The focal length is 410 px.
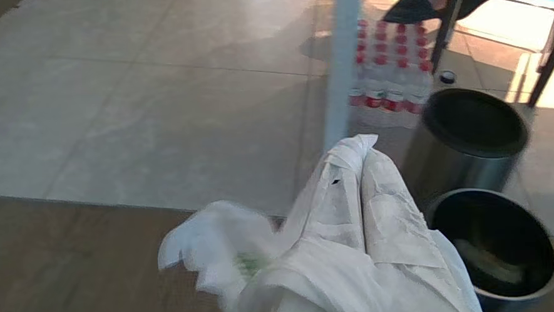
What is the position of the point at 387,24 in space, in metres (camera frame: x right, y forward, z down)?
(0.348, 1.261, -0.412)

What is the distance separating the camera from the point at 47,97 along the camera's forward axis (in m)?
1.328

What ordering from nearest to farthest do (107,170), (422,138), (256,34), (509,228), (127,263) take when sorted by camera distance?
(509,228) → (422,138) → (127,263) → (107,170) → (256,34)

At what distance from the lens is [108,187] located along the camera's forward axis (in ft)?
3.471

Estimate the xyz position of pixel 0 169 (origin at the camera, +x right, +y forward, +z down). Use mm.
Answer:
(-707, 1110, 37)

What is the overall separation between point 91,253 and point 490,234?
82.6 centimetres

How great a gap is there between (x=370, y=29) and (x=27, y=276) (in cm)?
108.9

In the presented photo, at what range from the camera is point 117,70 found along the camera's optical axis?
1.436 meters

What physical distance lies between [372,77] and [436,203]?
58.8 centimetres

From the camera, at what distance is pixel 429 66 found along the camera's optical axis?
108.5cm

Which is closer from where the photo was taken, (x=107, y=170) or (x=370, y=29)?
(x=107, y=170)

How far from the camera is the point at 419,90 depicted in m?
1.125

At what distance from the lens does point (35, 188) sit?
1059mm

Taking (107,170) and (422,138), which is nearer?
(422,138)

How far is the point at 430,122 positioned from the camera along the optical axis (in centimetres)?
75.6

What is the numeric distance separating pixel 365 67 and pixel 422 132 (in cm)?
40.9

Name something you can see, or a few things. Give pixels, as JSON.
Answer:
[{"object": "trash bag", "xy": [211, 255]}]

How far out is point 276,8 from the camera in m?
1.777
